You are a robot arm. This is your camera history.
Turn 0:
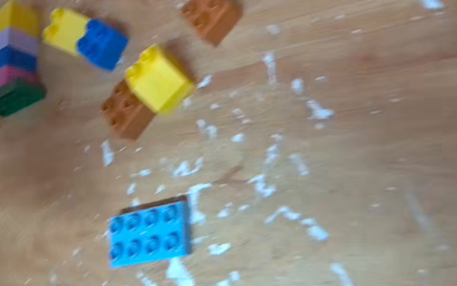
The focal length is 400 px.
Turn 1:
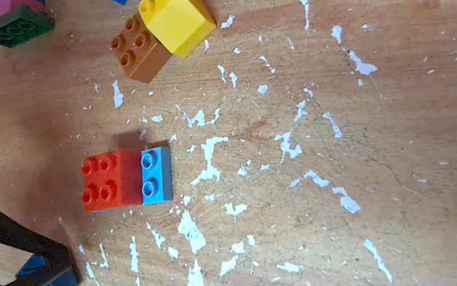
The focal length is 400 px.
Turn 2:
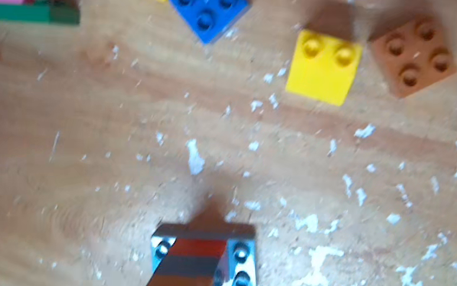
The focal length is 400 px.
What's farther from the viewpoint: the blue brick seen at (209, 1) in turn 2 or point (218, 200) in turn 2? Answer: point (218, 200) in turn 2
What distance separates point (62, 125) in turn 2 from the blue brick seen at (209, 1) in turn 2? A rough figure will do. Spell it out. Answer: twelve centimetres
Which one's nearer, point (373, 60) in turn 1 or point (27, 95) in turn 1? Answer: point (373, 60) in turn 1
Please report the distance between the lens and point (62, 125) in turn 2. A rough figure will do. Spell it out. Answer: twenty-six centimetres
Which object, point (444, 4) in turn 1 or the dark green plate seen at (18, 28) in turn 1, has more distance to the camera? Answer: the dark green plate seen at (18, 28) in turn 1
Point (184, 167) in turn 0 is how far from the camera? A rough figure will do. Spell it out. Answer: twenty-nine centimetres
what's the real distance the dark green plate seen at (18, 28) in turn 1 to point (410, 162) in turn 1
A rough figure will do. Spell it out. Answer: thirty-two centimetres
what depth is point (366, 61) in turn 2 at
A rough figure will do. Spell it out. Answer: twenty-two centimetres
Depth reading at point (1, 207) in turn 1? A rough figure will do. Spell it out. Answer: thirty-six centimetres
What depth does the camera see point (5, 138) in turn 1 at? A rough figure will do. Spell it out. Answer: thirty-six centimetres
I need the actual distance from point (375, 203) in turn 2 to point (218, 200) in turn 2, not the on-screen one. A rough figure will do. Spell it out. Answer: nine centimetres
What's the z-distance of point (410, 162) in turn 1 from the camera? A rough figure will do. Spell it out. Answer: nineteen centimetres
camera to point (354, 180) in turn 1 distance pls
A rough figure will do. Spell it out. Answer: twenty centimetres
